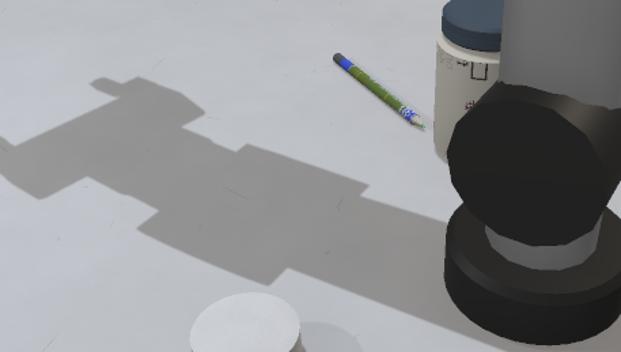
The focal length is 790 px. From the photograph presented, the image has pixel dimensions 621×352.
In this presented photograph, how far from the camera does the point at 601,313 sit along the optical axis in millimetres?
366

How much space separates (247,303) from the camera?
387mm

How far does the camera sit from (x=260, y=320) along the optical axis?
1.239 ft

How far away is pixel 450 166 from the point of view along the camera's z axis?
35.4 cm

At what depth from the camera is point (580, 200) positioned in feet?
1.055

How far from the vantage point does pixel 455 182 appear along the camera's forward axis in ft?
1.170

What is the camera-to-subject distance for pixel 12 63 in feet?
2.160
